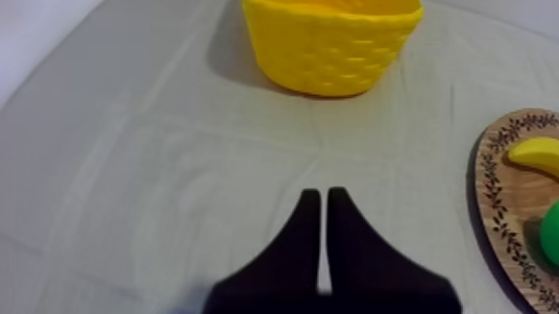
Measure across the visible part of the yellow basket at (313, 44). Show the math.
Real size ≈ 17.4 cm
Opposite edges: (248, 24), (416, 24)
Size in pixels = 416 - 248 = 168 px
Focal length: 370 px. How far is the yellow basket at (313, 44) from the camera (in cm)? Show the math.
Depth = focal length · real size / size in pixels = 370 · 17.4 / 168 = 38.3 cm
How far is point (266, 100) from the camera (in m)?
0.42
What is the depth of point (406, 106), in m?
0.45
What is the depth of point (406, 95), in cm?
47.0
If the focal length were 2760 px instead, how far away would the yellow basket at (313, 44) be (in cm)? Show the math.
Depth = focal length · real size / size in pixels = 2760 · 17.4 / 168 = 285.9 cm
